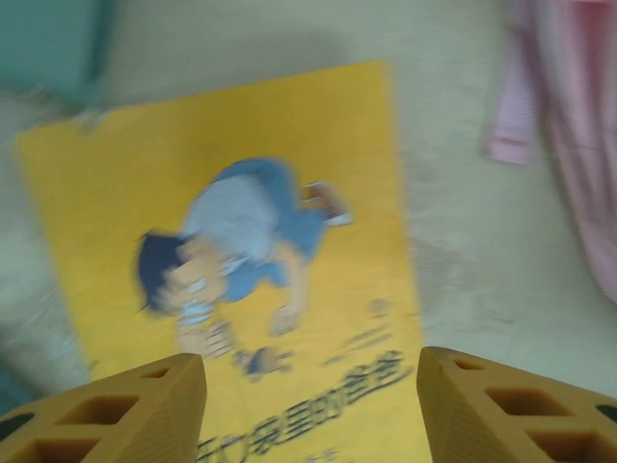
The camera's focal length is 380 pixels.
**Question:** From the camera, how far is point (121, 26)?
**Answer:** 15.2 cm or so.

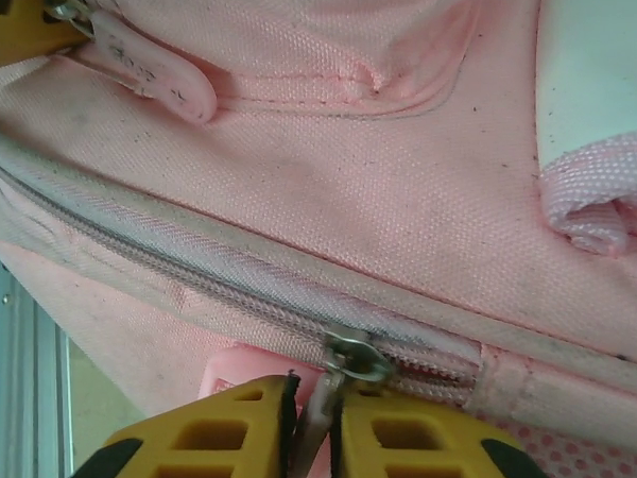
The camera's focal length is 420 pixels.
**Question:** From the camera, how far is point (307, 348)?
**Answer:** 7.7 cm or so.

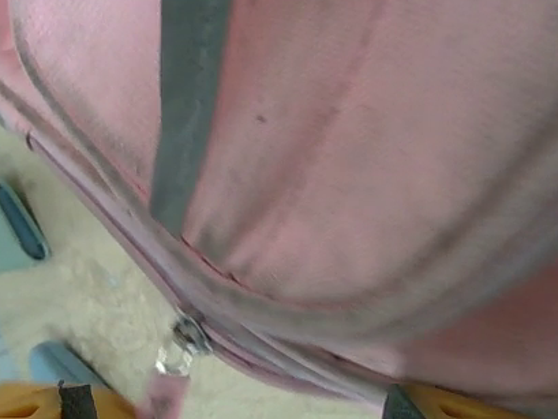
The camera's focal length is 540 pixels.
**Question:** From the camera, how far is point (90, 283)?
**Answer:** 38.9 cm or so.

